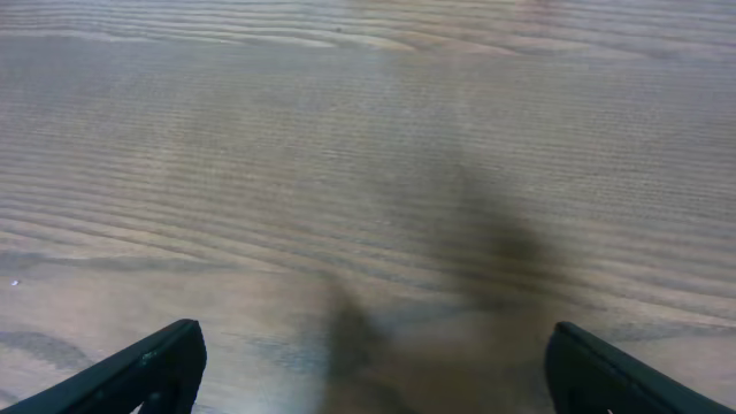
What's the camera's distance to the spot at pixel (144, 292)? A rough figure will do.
roughly 8 inches

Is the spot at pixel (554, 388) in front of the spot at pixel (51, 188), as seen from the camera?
yes

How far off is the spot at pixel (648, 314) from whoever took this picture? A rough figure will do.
roughly 7 inches

